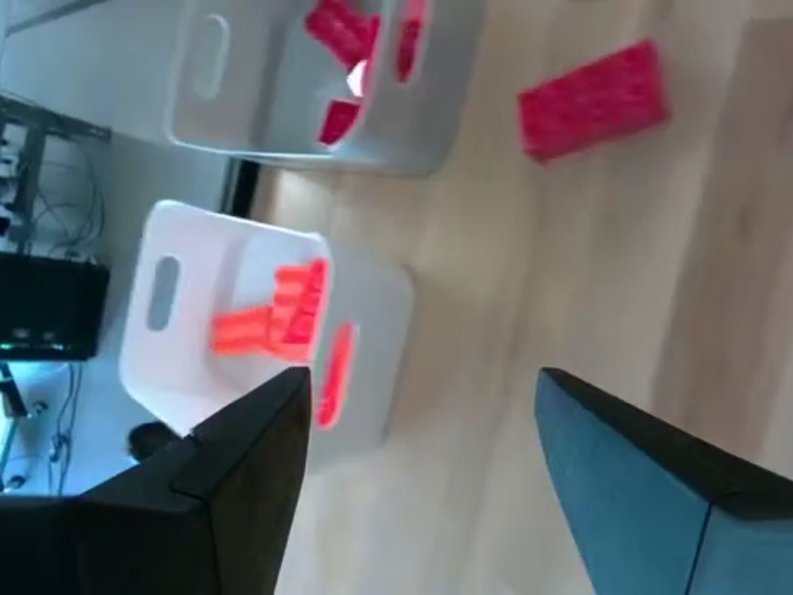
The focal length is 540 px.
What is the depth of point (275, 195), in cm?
41.1
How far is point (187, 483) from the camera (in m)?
0.061
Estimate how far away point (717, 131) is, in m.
0.221
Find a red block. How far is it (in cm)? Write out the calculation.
Position in the image: (598, 104)
Endpoints: (580, 68), (604, 140)
Size in the image = √((604 − 580)² + (140 − 68)²) = 76 px
Actual size ≈ 3.4 cm
Distance = focal length × actual size ÷ size in the image = 540 × 3.4 ÷ 76 = 24.2 cm
